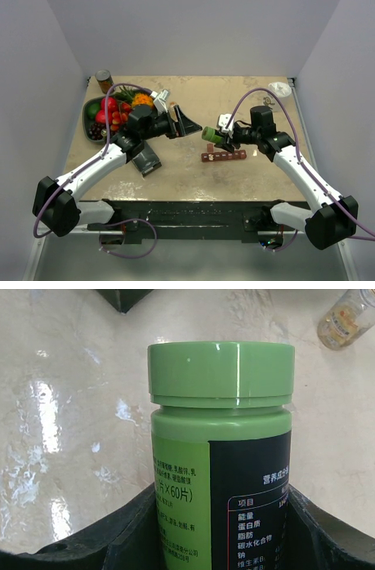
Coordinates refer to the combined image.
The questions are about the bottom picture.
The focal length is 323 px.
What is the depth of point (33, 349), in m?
0.331
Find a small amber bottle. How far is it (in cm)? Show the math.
Location: (359, 308)
Endpoints: (343, 295), (373, 325)
Apparent size = sqrt((373 - 343)^2 + (325 - 295)^2) = 42 px
Real size: about 4.8 cm
Depth = focal length * real size / apparent size = 323 * 4.8 / 42 = 36.9 cm
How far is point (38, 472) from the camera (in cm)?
30.9
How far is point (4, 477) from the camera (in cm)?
30.2
